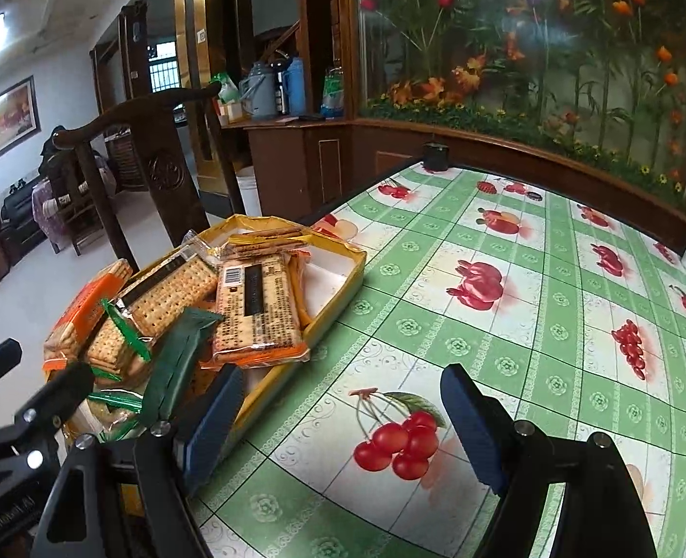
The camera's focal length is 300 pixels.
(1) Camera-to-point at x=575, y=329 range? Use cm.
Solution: Roughly 24.1 centimeters
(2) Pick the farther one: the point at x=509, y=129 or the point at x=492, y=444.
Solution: The point at x=509, y=129
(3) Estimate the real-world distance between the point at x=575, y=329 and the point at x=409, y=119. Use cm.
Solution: Roughly 126.1 centimeters
